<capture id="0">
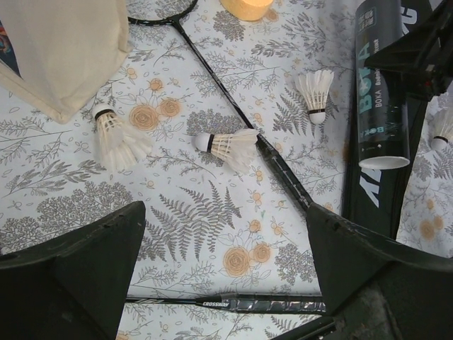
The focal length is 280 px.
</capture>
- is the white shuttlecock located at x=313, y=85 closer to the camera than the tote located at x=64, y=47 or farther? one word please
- farther
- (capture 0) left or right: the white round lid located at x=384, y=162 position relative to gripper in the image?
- right
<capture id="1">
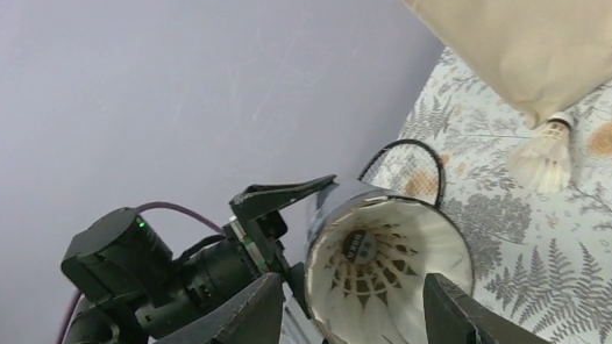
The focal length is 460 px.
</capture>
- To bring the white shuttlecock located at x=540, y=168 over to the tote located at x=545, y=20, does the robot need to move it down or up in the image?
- up
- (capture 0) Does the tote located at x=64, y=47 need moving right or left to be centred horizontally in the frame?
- right
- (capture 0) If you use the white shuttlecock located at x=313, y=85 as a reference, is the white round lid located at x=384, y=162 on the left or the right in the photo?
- right
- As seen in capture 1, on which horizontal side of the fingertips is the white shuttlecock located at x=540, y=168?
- right
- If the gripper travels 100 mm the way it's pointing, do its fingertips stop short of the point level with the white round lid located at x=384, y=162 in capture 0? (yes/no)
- yes
